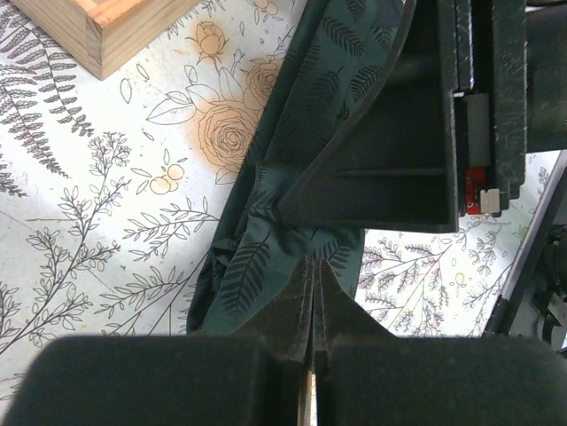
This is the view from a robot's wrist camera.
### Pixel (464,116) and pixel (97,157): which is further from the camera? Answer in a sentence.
Pixel (97,157) sits farther back.

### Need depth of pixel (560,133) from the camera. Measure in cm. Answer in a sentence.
Pixel (560,133) sits about 13.4 cm away.

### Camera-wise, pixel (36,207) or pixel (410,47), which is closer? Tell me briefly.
Looks like pixel (410,47).

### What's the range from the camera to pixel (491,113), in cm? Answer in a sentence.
The camera is 12.9 cm from pixel (491,113).

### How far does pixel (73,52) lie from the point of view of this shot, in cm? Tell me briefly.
Somewhere near 18.5 cm.

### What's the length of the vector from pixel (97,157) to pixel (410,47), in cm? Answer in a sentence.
It's about 14.8 cm.

